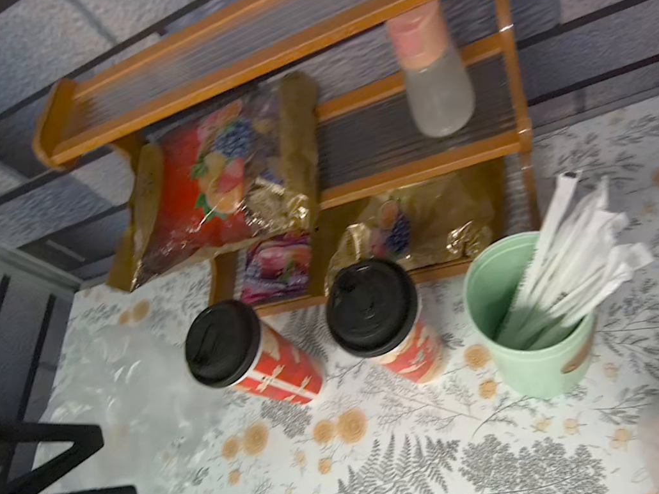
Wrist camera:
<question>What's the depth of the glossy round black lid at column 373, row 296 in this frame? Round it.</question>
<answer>38 centimeters</answer>
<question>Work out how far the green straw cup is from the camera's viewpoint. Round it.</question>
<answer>38 centimeters</answer>
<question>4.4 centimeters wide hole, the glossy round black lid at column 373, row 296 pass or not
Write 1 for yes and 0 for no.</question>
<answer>0</answer>
